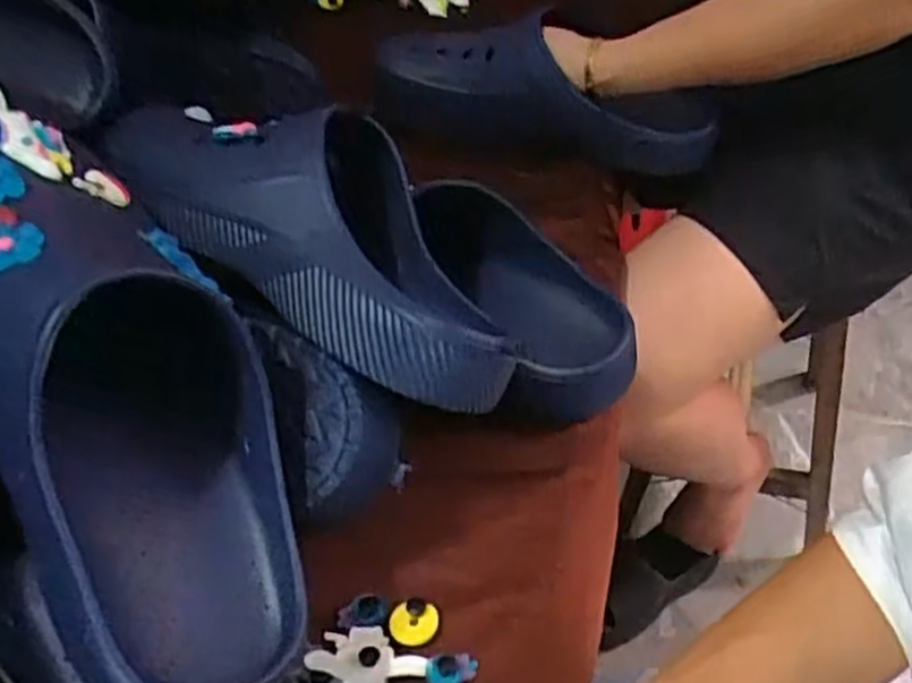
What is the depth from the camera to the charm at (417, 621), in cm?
43.6
